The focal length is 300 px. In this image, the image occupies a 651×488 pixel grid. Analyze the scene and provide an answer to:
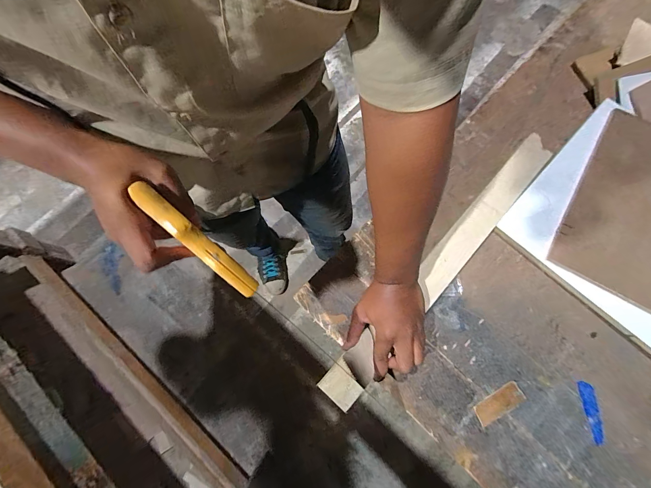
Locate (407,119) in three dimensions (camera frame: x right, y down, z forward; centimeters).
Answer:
(6.8, -10.2, 24.5)

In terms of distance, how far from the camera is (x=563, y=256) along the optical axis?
1.502 ft

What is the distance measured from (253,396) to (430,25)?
121.6cm

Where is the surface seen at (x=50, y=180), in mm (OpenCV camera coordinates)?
(-1220, -279, 1319)

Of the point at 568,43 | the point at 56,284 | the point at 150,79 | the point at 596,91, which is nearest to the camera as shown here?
the point at 150,79

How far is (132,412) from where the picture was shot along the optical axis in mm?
1060

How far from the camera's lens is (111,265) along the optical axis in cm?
126.2

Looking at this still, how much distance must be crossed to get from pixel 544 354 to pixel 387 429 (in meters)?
0.832

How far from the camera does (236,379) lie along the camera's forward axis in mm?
1123

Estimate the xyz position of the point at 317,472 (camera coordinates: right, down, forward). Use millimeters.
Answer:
(-29, 796, 1037)

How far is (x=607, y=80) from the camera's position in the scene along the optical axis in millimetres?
543

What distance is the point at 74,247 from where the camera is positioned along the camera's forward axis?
126.6 cm

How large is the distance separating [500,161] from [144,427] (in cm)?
134.0

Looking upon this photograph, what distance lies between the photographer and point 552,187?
0.488 meters

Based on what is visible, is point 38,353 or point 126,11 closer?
point 126,11

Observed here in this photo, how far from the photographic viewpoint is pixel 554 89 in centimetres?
56.3

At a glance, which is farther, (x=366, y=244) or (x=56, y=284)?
(x=56, y=284)

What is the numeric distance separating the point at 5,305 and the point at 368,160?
1645mm

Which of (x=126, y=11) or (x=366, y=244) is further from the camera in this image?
(x=366, y=244)

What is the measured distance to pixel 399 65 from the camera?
0.209 metres

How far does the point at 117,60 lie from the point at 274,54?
10.2cm

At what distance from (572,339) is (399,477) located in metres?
0.903

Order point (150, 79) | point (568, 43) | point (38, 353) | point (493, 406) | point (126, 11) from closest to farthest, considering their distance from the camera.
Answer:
point (126, 11)
point (150, 79)
point (493, 406)
point (568, 43)
point (38, 353)
